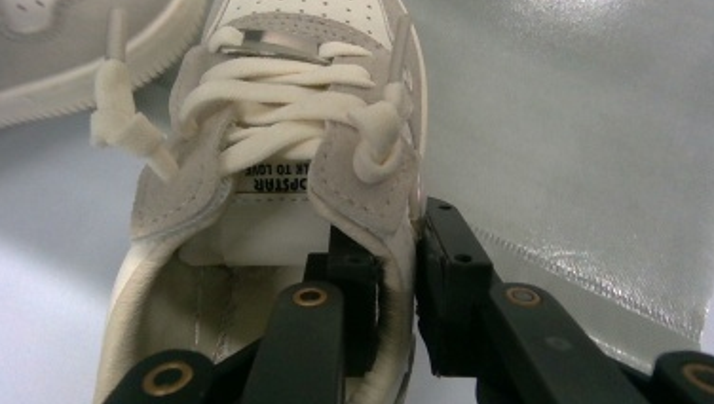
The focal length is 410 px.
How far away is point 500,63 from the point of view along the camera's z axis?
0.190 m

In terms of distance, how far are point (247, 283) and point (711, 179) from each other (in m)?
0.197

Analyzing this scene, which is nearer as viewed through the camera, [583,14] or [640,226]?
[640,226]

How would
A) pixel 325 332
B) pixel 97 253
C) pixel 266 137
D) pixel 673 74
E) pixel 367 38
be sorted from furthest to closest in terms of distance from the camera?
pixel 673 74 > pixel 97 253 > pixel 367 38 > pixel 266 137 > pixel 325 332

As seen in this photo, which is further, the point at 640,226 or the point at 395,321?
the point at 640,226

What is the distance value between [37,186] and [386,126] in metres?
0.156

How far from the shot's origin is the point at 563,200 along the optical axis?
0.560 feet

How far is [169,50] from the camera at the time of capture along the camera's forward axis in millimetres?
156

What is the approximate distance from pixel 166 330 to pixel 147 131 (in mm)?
46

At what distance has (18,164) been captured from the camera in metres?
0.165

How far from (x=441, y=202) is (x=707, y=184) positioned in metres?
0.150

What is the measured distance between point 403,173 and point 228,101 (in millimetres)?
41

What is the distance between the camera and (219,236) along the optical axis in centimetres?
9.5

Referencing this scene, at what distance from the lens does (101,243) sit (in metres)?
0.157

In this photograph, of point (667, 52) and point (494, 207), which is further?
point (667, 52)

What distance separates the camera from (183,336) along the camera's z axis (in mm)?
97

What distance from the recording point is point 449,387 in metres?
0.147

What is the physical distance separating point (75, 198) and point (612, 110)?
0.759 ft

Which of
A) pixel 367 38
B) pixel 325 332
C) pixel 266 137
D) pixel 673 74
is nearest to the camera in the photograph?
pixel 325 332

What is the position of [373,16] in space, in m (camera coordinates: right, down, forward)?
(0.005, -0.055, 0.123)

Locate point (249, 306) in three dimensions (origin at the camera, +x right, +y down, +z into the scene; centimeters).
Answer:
(-3.2, 3.1, 12.2)

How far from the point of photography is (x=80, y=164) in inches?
6.55

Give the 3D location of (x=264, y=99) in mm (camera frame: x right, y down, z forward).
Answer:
(-20, -22, 91)
